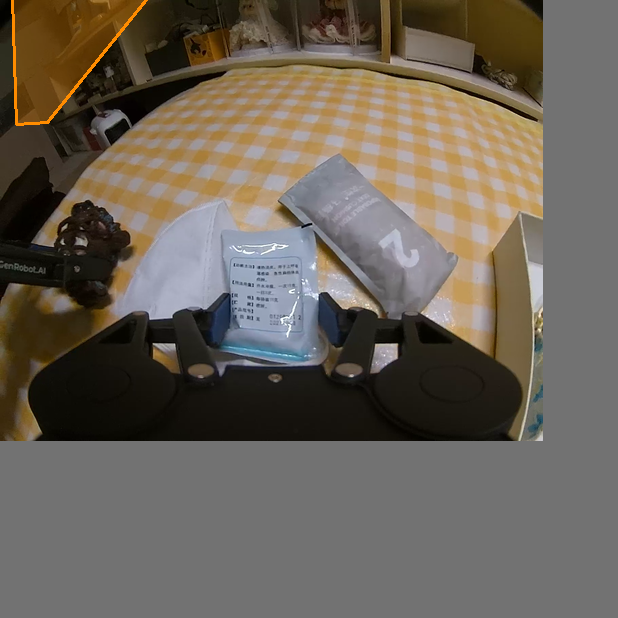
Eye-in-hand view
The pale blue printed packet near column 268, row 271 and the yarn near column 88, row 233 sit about 158mm from each other.
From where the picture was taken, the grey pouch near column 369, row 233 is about 166mm away.
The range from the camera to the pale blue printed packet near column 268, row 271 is 139mm.
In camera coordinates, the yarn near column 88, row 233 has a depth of 170mm.
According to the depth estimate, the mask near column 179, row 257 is 186mm from the camera.
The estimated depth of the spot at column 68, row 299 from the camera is 179mm.
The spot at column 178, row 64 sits 563mm from the camera.
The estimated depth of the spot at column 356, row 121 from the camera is 275mm.
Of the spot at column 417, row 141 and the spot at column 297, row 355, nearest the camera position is the spot at column 297, row 355.
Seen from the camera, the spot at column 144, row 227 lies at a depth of 219mm.
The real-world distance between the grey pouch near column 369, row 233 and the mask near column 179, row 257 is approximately 142mm.
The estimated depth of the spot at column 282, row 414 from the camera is 42mm.
